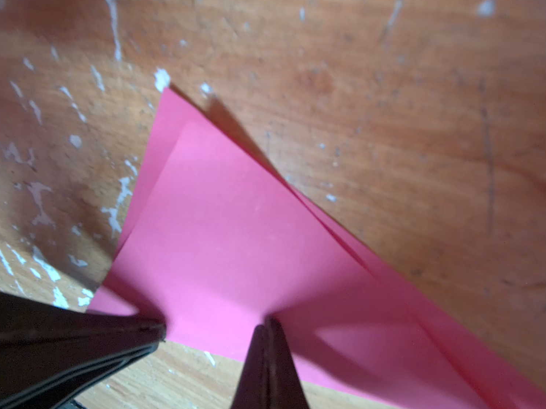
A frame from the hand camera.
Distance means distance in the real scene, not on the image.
Distance of the spot at pixel 345,348 relative to the spot at pixel 481,396? Reply in plain English.
Taking depth into account, the spot at pixel 481,396 and the spot at pixel 345,348 are 4.1 cm apart.

How far is the spot at pixel 345,348 from where the picture was taken? Reply in plain English.
Relative to the camera, the spot at pixel 345,348 sits at a depth of 8.7 cm.

Give me the direct distance from the spot at pixel 220,99 to the spot at pixel 375,227. Reply in plain English.
The real-world distance between the spot at pixel 220,99 and the spot at pixel 375,227 is approximately 5.7 cm.

Tell me the distance from the camera to the spot at pixel 220,99. Reply in plain English.
From the lens, the spot at pixel 220,99 is about 7.1 cm away.

the depth at the spot at pixel 158,157? Reply in plain English.
The image puts the spot at pixel 158,157 at a depth of 8.5 cm.

Work out how far the spot at pixel 375,227 is from the camera's viewpoint. Reply in plain English.
From where the picture was taken, the spot at pixel 375,227 is about 7.1 cm away.

